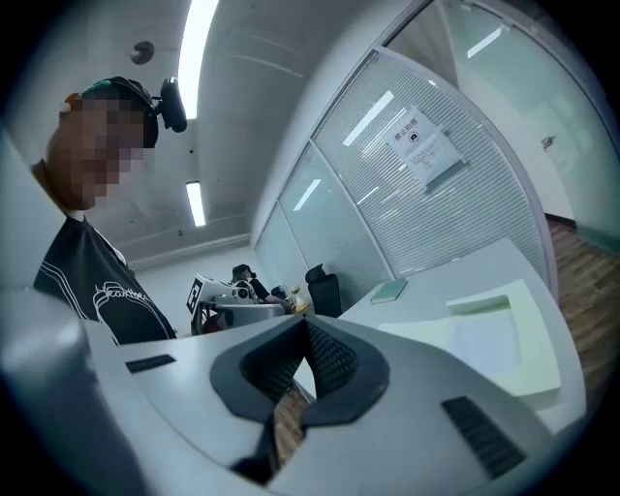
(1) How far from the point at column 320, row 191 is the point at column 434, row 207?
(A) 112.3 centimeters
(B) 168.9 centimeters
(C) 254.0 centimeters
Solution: A
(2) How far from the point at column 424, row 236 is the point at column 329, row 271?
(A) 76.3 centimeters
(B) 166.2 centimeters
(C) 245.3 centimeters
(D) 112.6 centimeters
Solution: D
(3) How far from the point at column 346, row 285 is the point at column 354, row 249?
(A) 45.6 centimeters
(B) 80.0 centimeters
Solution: A
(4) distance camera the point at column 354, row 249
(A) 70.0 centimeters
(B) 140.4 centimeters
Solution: B
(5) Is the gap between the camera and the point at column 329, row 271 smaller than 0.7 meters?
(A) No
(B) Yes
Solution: A
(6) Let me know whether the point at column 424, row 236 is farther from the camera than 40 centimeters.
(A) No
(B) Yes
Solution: B
